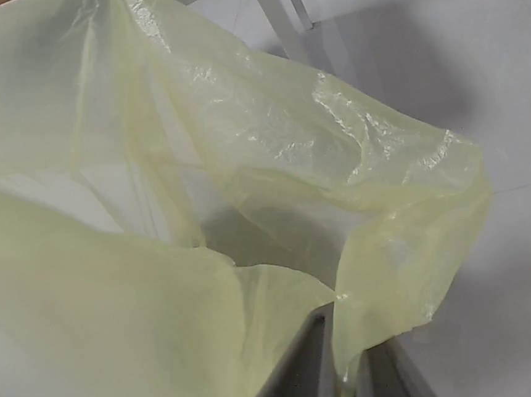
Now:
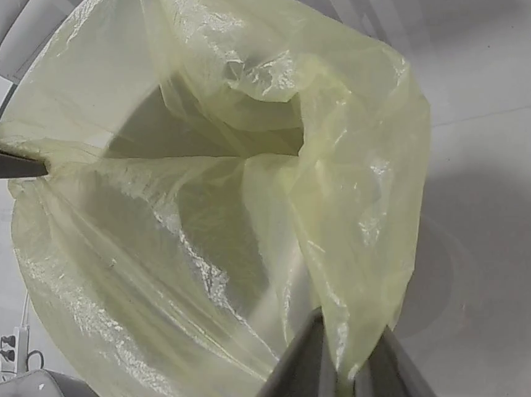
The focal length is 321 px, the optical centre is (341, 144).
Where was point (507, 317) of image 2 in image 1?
[461, 355]
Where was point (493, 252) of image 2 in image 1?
[449, 310]
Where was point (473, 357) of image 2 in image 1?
[440, 384]
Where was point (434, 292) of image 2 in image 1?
[408, 340]
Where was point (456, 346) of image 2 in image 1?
[427, 378]
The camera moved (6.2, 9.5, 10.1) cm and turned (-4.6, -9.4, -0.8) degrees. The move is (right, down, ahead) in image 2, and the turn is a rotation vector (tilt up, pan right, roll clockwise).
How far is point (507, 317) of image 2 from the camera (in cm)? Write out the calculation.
Match in image 1: (461, 355)
Lens distortion: too large to triangulate
Estimated depth ≈ 26.0 cm
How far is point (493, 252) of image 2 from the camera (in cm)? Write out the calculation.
Match in image 1: (449, 310)
Lens distortion: too large to triangulate
Estimated depth ≈ 29.4 cm
